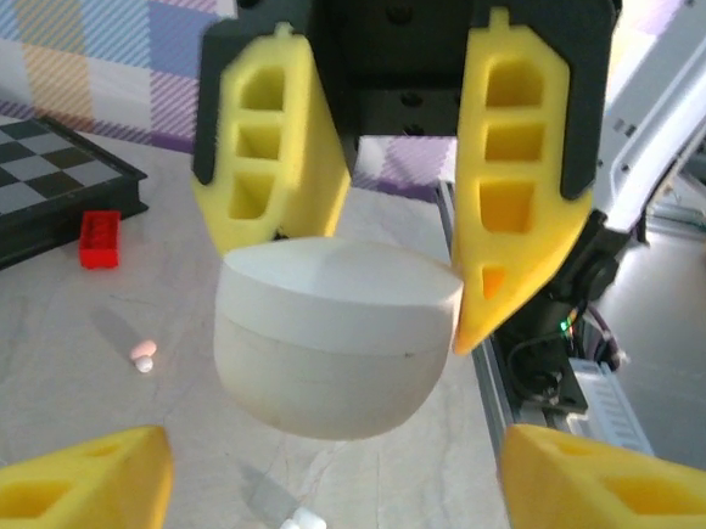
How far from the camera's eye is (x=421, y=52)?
12.9cm

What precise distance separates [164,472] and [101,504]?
2.2cm

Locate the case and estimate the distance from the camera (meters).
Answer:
(336,344), 0.064 meters

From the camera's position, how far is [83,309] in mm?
387

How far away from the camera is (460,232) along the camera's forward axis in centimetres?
9.4

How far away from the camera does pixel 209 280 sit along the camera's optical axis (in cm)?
45.0

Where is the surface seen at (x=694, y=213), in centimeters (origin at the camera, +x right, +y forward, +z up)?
(60.1, 86.3, 9.0)

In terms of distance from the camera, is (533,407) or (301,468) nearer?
(301,468)

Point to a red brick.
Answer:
[99, 238]

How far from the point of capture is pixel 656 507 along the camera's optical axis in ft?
0.224

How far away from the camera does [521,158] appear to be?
0.100 m

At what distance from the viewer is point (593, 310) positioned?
21.10 inches

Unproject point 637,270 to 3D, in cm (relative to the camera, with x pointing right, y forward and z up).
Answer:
(38.0, 65.2, -0.8)

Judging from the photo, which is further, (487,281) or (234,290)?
(487,281)

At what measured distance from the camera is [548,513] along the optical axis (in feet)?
0.245

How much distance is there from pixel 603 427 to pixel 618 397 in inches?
2.04

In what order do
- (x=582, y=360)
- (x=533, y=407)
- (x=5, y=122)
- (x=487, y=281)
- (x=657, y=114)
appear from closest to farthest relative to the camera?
(x=487, y=281)
(x=657, y=114)
(x=533, y=407)
(x=582, y=360)
(x=5, y=122)

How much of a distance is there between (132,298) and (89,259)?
56 mm

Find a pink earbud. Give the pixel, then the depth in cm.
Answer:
(144, 350), 35.4 cm

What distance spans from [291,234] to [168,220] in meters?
0.446
